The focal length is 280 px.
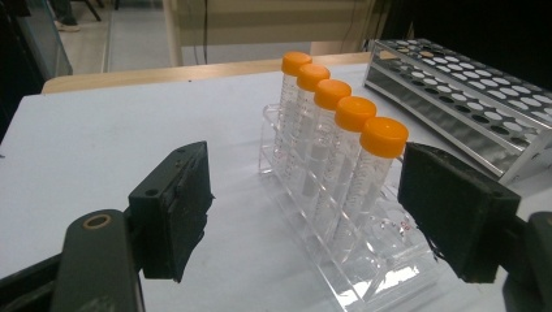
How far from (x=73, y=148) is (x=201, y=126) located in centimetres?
12.8

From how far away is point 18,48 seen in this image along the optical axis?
104.8 cm

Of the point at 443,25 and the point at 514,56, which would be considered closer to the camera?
the point at 514,56

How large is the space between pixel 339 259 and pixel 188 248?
129 mm

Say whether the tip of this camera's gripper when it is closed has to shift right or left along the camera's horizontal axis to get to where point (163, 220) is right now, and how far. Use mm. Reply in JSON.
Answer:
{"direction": "left", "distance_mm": 36}

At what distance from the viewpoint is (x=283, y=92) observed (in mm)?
213

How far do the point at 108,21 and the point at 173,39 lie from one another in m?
1.879

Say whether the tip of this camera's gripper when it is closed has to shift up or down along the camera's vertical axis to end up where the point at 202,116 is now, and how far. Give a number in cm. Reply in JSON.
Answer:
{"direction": "up", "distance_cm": 5.1}

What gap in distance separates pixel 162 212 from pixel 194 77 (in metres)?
0.448

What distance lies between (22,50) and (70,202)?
1221 millimetres

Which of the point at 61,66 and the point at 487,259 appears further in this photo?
the point at 61,66

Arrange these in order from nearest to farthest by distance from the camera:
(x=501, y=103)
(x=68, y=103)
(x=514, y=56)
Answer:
(x=501, y=103) < (x=68, y=103) < (x=514, y=56)

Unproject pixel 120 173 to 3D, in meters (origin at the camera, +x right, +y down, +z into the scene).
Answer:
(-0.144, 0.016, 0.260)

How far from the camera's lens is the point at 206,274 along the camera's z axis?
0.638 ft

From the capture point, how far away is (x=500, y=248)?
0.226 ft

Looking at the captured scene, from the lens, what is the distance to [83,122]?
314mm

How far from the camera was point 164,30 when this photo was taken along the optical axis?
2.738 m

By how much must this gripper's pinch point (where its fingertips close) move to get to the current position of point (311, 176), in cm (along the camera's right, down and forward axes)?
(1.3, 1.1, 6.9)

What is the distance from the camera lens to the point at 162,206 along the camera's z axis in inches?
2.57

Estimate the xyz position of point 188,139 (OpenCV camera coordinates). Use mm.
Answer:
(-96, -18, 310)

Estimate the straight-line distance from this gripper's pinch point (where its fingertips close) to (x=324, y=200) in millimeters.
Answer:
72

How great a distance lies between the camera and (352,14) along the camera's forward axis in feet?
5.464

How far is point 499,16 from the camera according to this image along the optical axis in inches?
41.67

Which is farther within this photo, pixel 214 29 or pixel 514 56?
pixel 214 29

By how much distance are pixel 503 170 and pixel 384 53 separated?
0.227 m

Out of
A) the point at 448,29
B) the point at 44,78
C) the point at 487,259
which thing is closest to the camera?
the point at 487,259

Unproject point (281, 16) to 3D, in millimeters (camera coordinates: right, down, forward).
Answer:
(33, -773, 1555)
